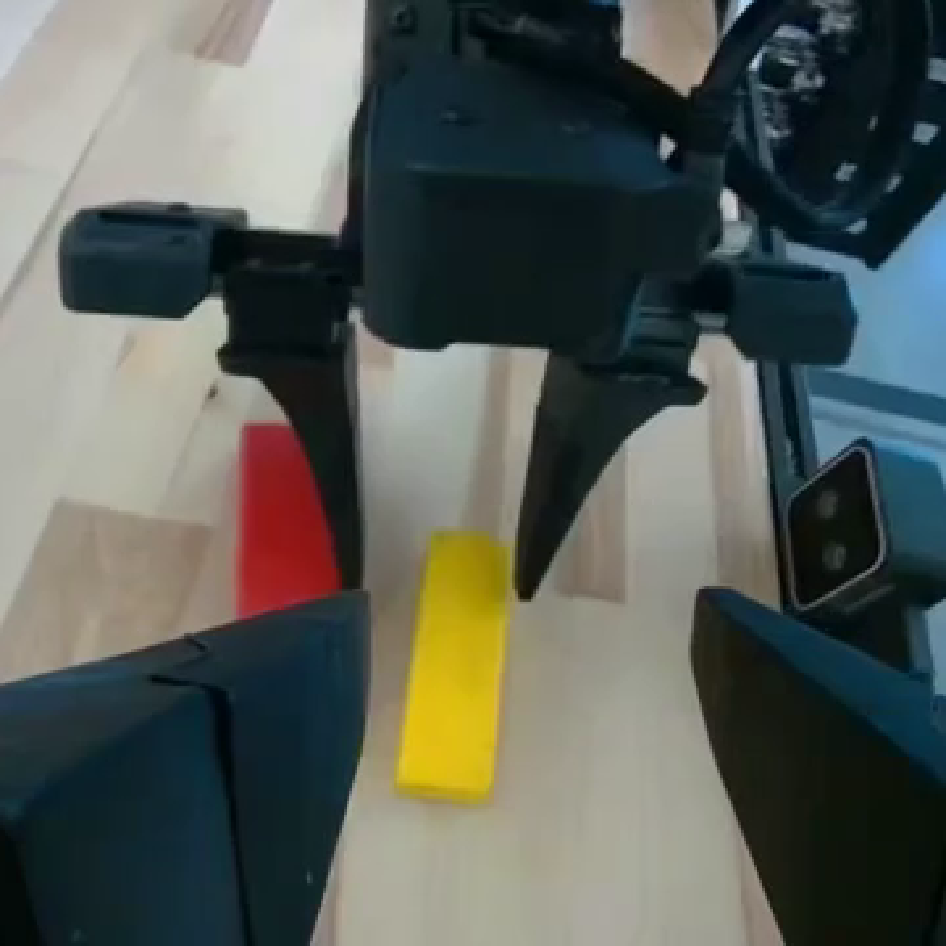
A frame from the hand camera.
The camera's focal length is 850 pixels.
**How much space is there between your fingertips and the yellow block?**
Approximately 5.0 inches.

